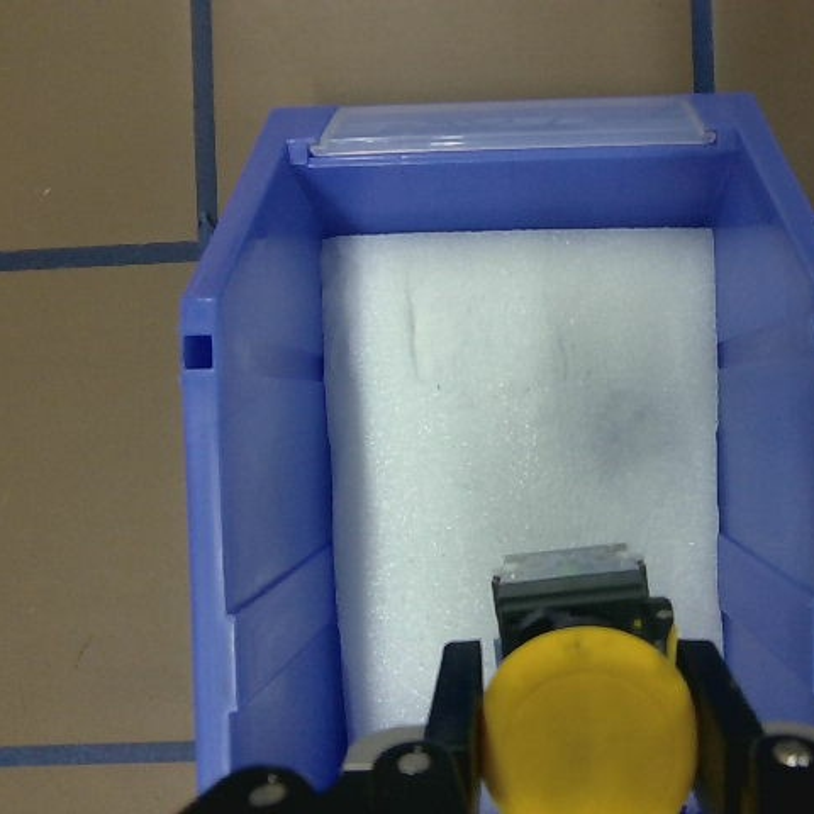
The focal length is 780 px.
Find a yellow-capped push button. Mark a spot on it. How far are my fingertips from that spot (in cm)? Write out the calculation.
Where the fingertips would meet: at (577, 691), depth ~ 16.0 cm
Yellow-capped push button: at (589, 724), depth ~ 12.8 cm
Ahead = object depth - fingertip depth = 12.8 - 16.0 = -3.2 cm
Right of the fingertips ~ 0.0 cm
Down from the fingertips ~ -0.6 cm
Total distance = sqrt(ahead**2 + right**2 + down**2) = sqrt((-3.2)**2 + 0.0**2 + (-0.6)**2) = 3.3 cm
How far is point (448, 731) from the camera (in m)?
0.123
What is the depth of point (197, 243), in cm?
36.9
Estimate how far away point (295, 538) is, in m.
0.305
